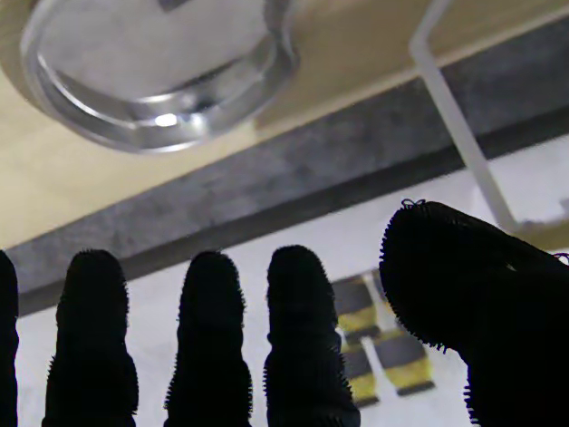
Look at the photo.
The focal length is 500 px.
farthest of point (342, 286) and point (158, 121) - Point (342, 286).
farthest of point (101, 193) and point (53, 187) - Point (101, 193).
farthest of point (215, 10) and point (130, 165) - Point (130, 165).
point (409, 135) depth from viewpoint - 44.3 centimetres.
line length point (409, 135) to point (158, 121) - 23.2 centimetres.
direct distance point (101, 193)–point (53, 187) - 5.9 centimetres.
